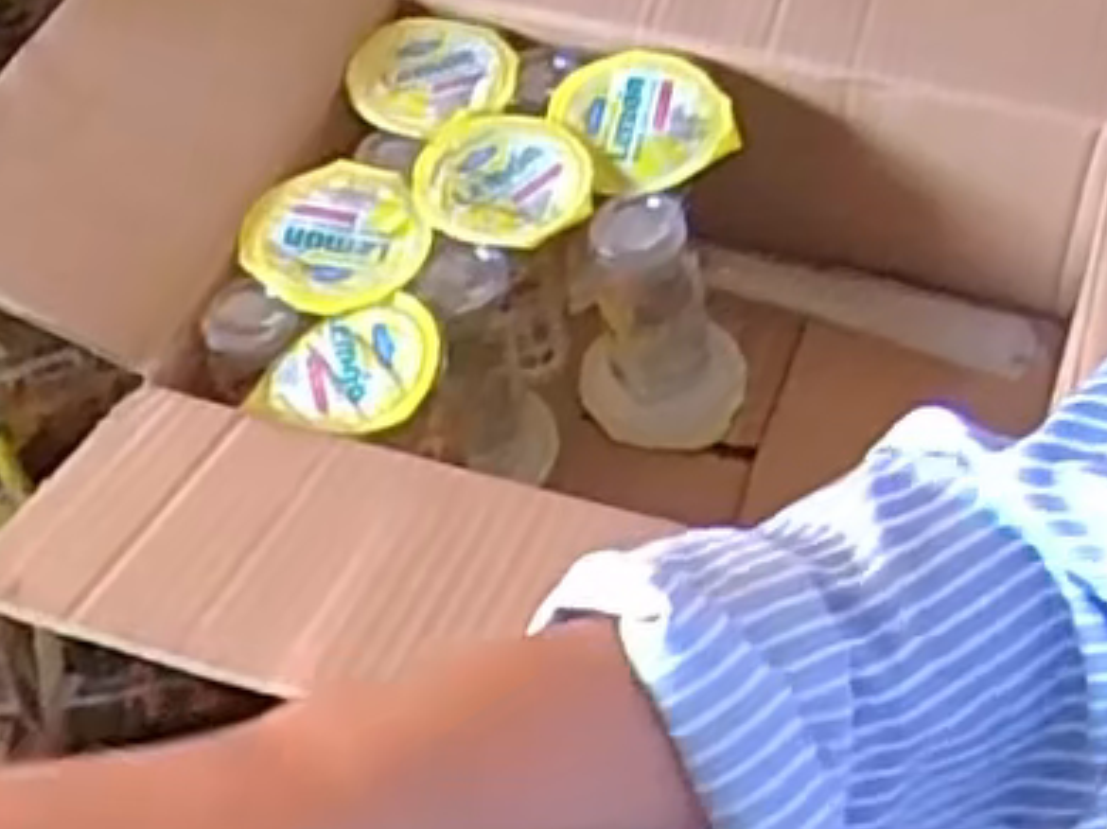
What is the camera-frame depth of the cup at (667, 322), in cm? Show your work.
Edges: (662, 194), (662, 452)
Actual span across the line of sight ≈ 11.3 cm
Apparent span = 452 - 194 = 258 px
Focal length ≈ 1690 px
Distance = focal length × actual span / apparent span = 1690 × 11.3 / 258 = 74.0 cm
